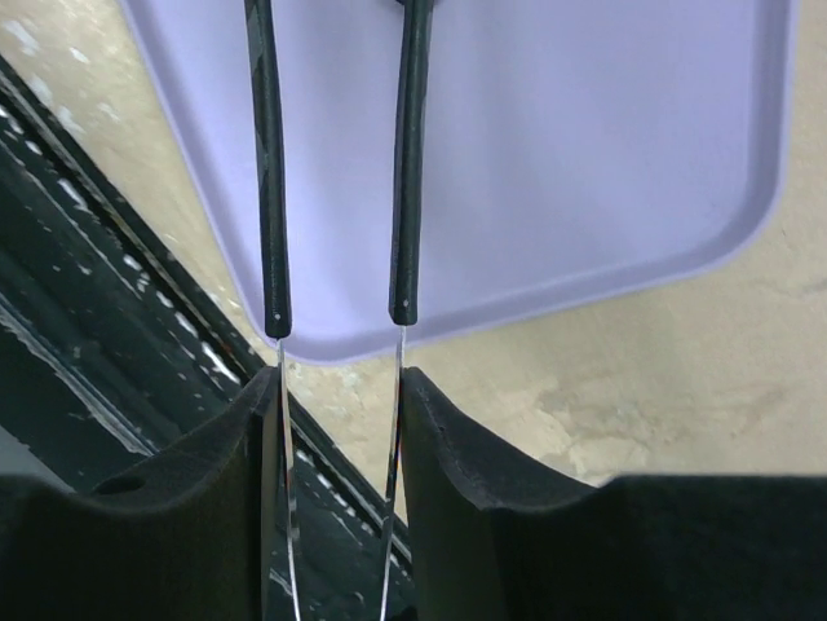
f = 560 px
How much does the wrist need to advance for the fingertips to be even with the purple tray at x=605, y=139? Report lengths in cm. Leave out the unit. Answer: 11.0
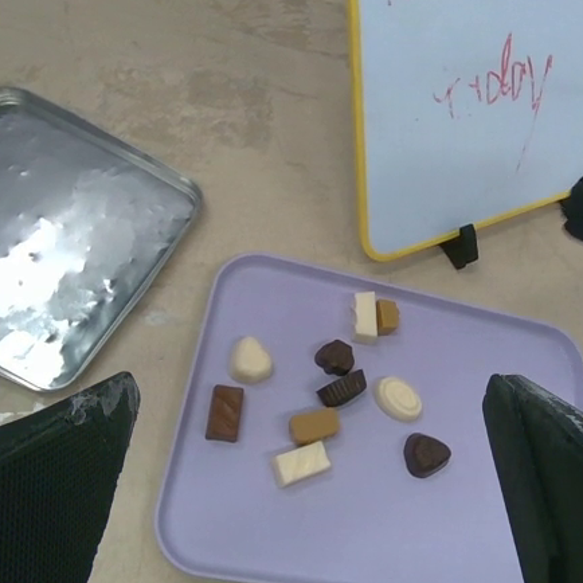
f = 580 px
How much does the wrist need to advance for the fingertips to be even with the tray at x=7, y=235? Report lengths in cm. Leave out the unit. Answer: 21.1
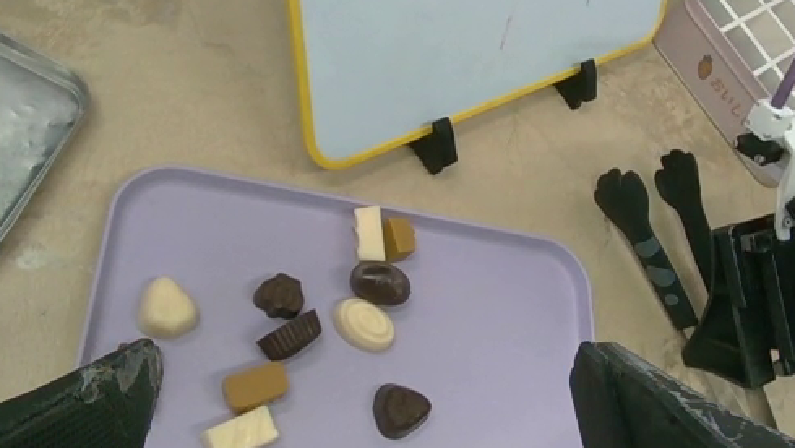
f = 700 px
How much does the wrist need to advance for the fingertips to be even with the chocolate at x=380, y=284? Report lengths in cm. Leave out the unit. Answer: 17.2
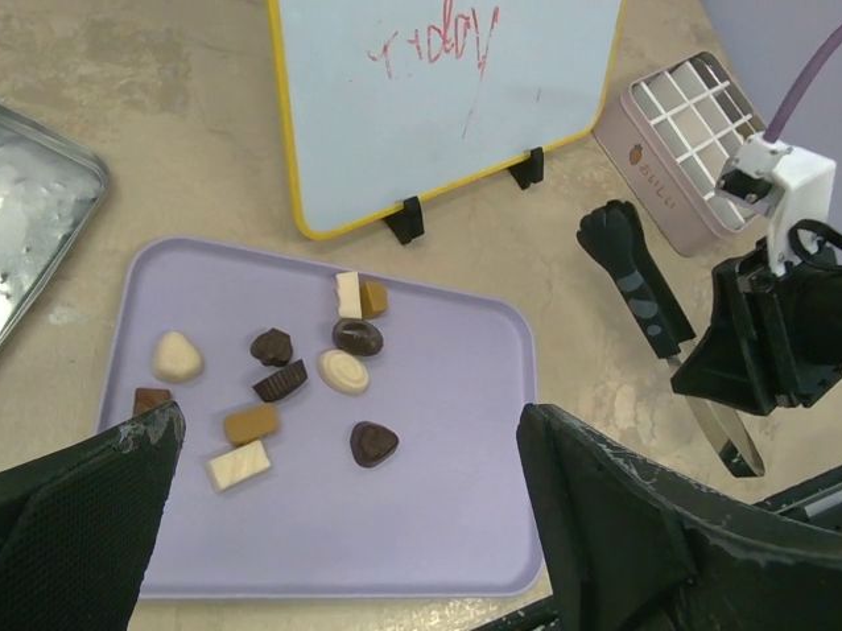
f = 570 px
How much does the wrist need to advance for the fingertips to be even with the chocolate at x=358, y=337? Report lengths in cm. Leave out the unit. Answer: 17.3
